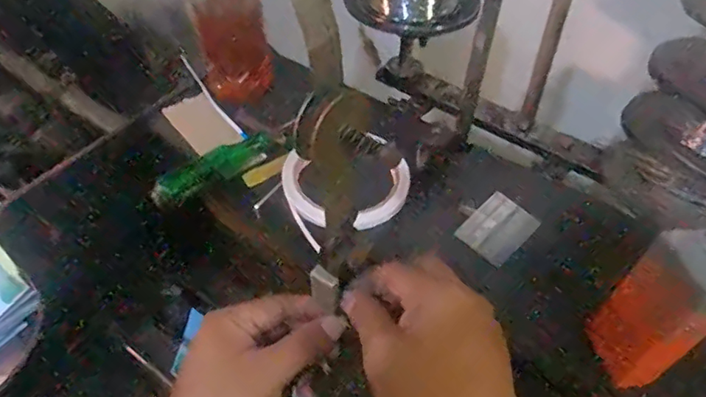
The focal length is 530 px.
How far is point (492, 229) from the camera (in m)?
0.387
